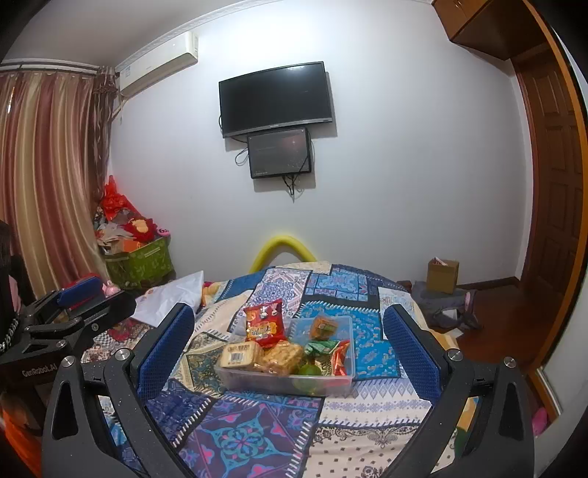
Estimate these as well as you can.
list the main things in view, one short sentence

A patterned bed with a clear bin of packaged items, a wall-mounted screen, an air conditioner, striped curtains, a cardboard box and a wooden door.

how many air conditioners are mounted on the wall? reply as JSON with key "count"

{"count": 1}

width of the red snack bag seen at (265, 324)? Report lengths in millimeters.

About 78 mm.

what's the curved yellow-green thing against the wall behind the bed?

a curved tube or arch, possibly a headboard frame

